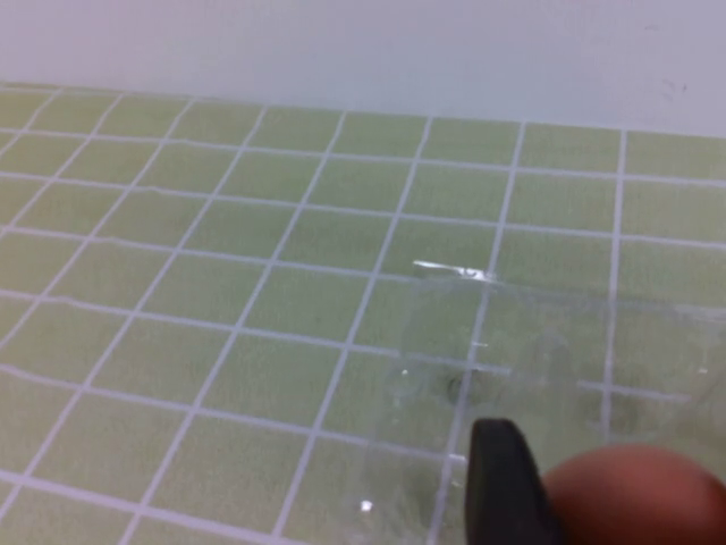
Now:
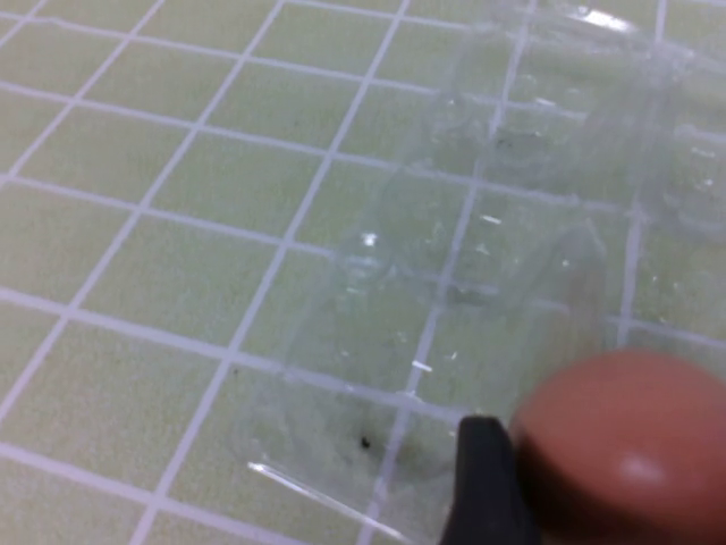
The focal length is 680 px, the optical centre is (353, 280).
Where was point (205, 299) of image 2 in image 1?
[250, 486]
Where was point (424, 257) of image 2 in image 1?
[431, 433]
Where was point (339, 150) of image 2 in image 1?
[354, 339]
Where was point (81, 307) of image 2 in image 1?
[149, 501]
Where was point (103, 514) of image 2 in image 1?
out of view
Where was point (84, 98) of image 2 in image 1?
[142, 309]
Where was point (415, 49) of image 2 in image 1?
[411, 242]
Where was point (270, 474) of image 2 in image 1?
out of view
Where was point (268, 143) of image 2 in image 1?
[294, 338]
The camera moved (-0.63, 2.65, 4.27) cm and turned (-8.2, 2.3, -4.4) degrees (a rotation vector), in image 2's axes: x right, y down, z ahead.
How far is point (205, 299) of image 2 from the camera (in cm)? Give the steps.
Match in image 1: (250, 486)
Lens distortion: small
Corrected for the turn = (250, 486) rotated by (8.2, -2.3, 4.4) degrees = (214, 375)
Disparity in y = 375 - 299 = 76 px
Pixels from centre = 375 - 280 = 95 px
Depth = (focal length * move down - pixels from centre * move ahead) / disparity = (680 * 2.65 - 95 * 4.27) / 76 = (1802 - 405.65) / 76 = 1396.35 / 76 = 18.4 cm
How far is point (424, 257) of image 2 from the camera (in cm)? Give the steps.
Match in image 1: (431, 433)
Lens distortion: small
Corrected for the turn = (431, 433) rotated by (8.2, -2.3, 4.4) degrees = (394, 337)
Disparity in y = 337 - 257 = 80 px
Pixels from centre = 337 - 280 = 57 px
Depth = (focal length * move down - pixels from centre * move ahead) / disparity = (680 * 2.65 - 57 * 4.27) / 80 = (1802 - 243.39) / 80 = 1558.61 / 80 = 19.5 cm
